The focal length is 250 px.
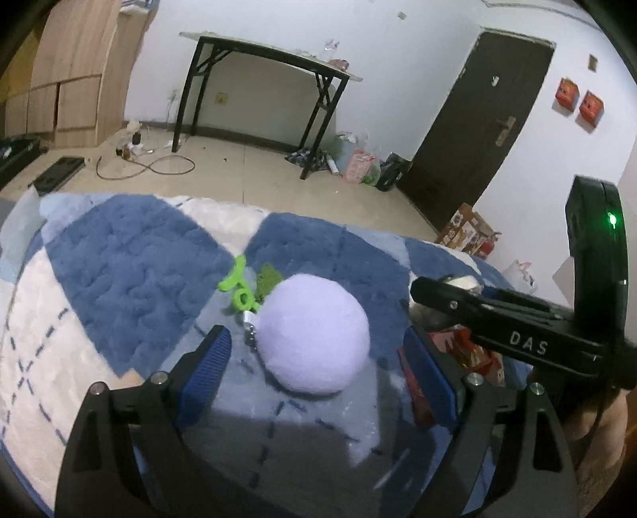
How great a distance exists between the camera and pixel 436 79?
1498 millimetres

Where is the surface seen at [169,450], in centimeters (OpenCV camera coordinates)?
(-3.6, 4.6, 3.9)

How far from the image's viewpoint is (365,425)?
116mm

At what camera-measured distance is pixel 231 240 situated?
0.563 ft

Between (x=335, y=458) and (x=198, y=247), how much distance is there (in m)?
0.157

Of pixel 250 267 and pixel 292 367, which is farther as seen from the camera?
pixel 250 267

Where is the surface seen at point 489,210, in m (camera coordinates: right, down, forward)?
(1.201, -0.376, 1.399)

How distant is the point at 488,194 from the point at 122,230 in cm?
191.4

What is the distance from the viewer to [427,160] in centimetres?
190.5

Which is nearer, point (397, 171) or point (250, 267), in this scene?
point (250, 267)

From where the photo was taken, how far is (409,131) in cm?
187.5

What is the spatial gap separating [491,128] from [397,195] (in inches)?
44.01

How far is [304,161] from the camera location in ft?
5.819

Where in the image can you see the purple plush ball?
[313, 333]

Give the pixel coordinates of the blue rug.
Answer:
[131, 270]

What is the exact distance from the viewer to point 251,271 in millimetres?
162

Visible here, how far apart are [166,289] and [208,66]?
1745 mm

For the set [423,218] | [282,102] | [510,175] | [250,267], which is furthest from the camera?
[423,218]

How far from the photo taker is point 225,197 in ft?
3.713
